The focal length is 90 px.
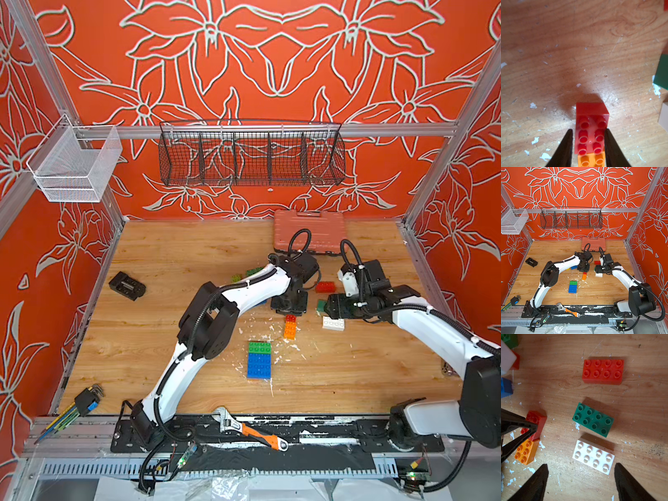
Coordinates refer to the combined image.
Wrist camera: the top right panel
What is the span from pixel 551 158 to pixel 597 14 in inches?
4.17

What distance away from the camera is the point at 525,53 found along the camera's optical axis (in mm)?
81

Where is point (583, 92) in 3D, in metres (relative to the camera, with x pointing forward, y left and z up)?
(0.099, 0.001, -0.009)

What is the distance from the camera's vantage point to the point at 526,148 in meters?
0.116

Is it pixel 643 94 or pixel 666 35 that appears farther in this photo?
pixel 643 94

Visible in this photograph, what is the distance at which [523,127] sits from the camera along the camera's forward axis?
10.6 centimetres

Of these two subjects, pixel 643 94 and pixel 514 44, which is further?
pixel 643 94

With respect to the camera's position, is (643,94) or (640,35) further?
(643,94)

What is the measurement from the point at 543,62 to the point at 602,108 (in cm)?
6.9

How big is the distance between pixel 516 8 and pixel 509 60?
38 millimetres

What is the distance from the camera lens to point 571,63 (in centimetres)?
8.8

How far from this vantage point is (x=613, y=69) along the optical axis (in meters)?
0.094

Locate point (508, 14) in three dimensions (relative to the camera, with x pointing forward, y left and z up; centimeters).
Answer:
(7.0, 5.6, 4.8)

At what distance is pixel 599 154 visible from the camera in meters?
0.105

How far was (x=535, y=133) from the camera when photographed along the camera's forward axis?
110 millimetres

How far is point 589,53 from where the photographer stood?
8.6 cm

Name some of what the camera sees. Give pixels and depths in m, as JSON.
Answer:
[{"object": "wooden desk", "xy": [554, 57], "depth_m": 0.084}, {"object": "small red studded plastic brick", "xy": [591, 127], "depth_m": 0.091}]
